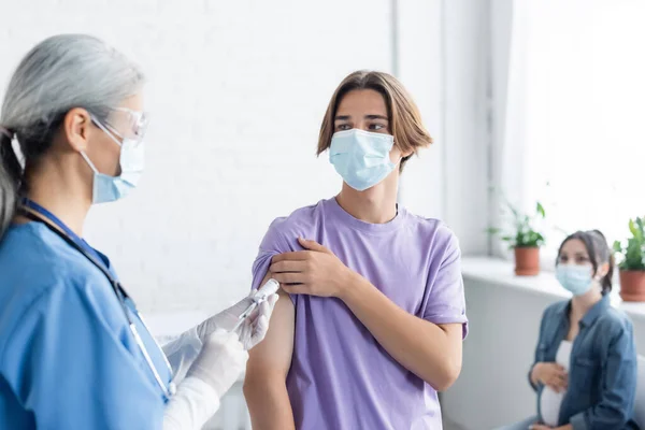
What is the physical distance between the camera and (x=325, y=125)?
1.36 m

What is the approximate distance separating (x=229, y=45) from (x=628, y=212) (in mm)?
1716

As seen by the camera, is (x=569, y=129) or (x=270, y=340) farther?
(x=569, y=129)

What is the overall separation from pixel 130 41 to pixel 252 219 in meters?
0.87

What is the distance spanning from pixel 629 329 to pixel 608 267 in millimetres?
204

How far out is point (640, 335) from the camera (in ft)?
7.33

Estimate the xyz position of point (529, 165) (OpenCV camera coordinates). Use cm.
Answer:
(91, -22, 312)

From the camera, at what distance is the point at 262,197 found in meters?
3.01

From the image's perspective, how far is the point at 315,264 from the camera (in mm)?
1178

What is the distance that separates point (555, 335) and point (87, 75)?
173cm

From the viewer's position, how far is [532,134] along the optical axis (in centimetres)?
310

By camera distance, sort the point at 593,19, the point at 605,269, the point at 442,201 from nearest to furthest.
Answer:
the point at 605,269
the point at 593,19
the point at 442,201

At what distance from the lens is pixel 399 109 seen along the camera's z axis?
1286 millimetres

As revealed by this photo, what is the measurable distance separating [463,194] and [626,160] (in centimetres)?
81

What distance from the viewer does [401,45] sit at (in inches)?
126

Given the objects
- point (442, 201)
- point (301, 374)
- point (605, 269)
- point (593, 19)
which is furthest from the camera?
point (442, 201)

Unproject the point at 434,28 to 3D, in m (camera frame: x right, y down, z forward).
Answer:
(0.52, -0.86, 3.25)

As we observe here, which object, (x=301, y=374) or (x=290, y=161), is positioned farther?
(x=290, y=161)

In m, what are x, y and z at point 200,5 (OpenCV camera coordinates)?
(-0.50, -0.85, 2.88)

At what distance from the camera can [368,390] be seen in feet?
3.88

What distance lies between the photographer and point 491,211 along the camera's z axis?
3.35m

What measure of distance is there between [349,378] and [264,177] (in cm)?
190

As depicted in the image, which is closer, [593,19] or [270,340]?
[270,340]
